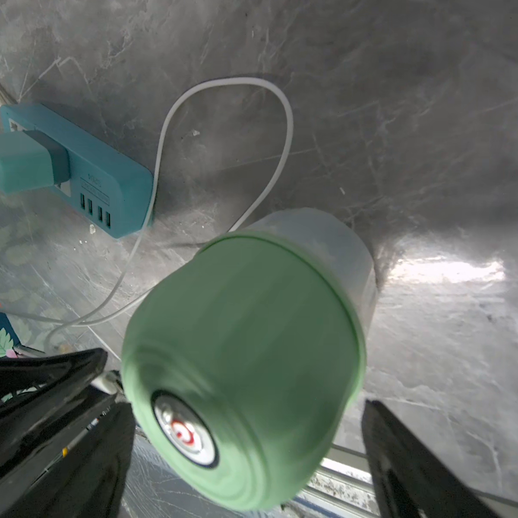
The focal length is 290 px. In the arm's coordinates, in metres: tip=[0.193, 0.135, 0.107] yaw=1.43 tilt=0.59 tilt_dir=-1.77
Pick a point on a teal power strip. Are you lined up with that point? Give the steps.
Teal power strip: pixel (107, 189)
Where the gripper would land: (241, 418)
Error right in the image ≈ -0.165 m
Error up in the image ≈ 0.035 m
Image right, in the arm's axes = (cos(yaw), sin(yaw)) = (cos(1.43), sin(1.43)) = (0.140, 0.990)
Image up, in the arm's axes = (-sin(yaw), cos(yaw)) = (-0.990, 0.140)
Move = error right × image right + error up × image up = -0.165 × (0.140, 0.990) + 0.035 × (-0.990, 0.140) = (-0.058, -0.158) m
Goal = tip + move = (0.193, 0.135) + (-0.058, -0.158) = (0.135, -0.023) m
Distance to move = √((-0.058)² + (-0.158)²) = 0.168 m
Lined up (within 0.02 m)? 0.168 ≥ 0.02, so no
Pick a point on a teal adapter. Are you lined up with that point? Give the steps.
Teal adapter: pixel (43, 153)
Where the gripper would land: (241, 418)
Error right in the image ≈ -0.204 m
Error up in the image ≈ 0.058 m
Image right, in the arm's axes = (cos(yaw), sin(yaw)) = (cos(1.43), sin(1.43)) = (0.140, 0.990)
Image up, in the arm's axes = (-sin(yaw), cos(yaw)) = (-0.990, 0.140)
Move = error right × image right + error up × image up = -0.204 × (0.140, 0.990) + 0.058 × (-0.990, 0.140) = (-0.086, -0.194) m
Goal = tip + move = (0.193, 0.135) + (-0.086, -0.194) = (0.107, -0.059) m
Distance to move = √((-0.086)² + (-0.194)²) = 0.212 m
Lined up (within 0.02 m)? 0.212 ≥ 0.02, so no
